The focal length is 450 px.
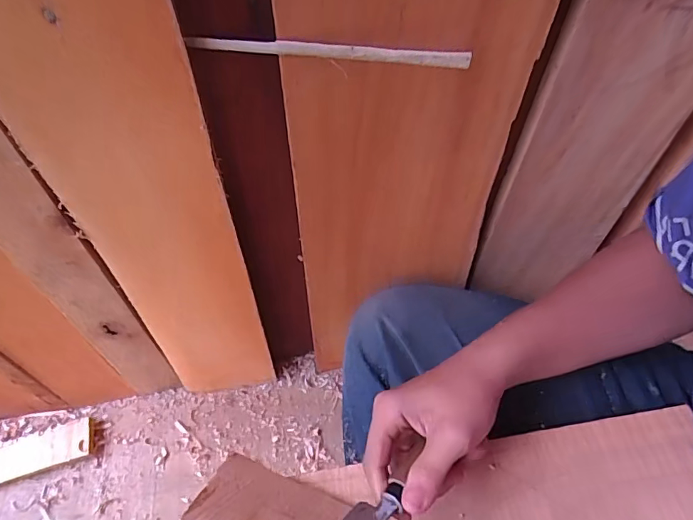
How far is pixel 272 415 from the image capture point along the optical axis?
0.566 metres

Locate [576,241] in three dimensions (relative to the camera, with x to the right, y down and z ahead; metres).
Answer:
(0.234, -0.019, 0.481)

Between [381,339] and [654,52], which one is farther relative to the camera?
[381,339]

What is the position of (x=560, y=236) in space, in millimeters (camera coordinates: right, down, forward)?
(214, -23, 472)

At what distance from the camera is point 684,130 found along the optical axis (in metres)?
0.392

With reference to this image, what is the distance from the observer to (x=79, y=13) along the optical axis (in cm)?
22.6

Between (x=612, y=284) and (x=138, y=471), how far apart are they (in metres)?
0.532

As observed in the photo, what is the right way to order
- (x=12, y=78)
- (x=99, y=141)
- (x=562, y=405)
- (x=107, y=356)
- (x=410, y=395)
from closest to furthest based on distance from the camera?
(x=12, y=78)
(x=99, y=141)
(x=410, y=395)
(x=562, y=405)
(x=107, y=356)

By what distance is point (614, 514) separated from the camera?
34.5 cm

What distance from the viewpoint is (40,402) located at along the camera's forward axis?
1.757 ft

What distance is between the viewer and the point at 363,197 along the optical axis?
0.394m

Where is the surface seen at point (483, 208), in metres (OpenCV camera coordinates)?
(0.122, -0.046, 0.416)

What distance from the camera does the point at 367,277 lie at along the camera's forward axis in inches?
18.45

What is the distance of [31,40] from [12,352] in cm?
35.0

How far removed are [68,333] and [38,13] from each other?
0.321m

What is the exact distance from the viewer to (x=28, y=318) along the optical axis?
0.413 metres

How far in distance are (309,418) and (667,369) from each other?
377 mm

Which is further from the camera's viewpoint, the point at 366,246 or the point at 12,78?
the point at 366,246

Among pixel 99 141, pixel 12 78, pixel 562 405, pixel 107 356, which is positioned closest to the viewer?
pixel 12 78

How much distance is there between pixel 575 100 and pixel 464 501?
0.312m

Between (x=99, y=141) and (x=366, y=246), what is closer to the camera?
(x=99, y=141)

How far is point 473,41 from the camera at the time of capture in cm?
29.4

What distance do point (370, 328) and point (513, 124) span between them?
0.210m
